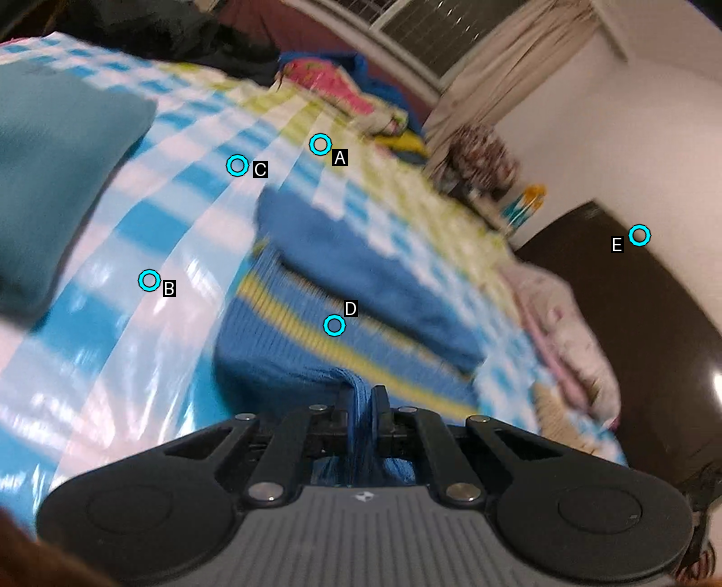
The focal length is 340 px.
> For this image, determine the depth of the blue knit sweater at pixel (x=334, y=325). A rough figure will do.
Roughly 316 mm from the viewpoint.
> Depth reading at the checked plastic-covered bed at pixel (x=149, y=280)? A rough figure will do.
I'd say 207 mm.
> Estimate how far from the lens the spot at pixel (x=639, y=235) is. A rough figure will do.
1185 mm.
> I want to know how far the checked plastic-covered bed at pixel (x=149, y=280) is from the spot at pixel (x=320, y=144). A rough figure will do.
Looks like 616 mm.
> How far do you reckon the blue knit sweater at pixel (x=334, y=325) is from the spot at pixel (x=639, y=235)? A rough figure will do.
roughly 1649 mm
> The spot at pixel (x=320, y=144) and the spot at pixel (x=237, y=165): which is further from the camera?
I think the spot at pixel (x=320, y=144).
